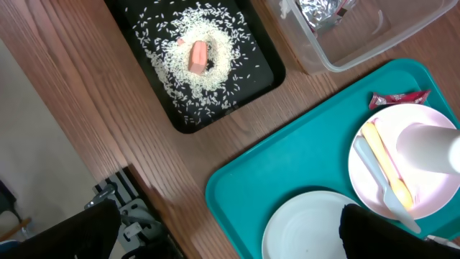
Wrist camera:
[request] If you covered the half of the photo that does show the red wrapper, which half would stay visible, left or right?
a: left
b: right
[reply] a: left
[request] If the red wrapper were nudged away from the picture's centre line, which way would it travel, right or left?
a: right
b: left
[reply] a: right
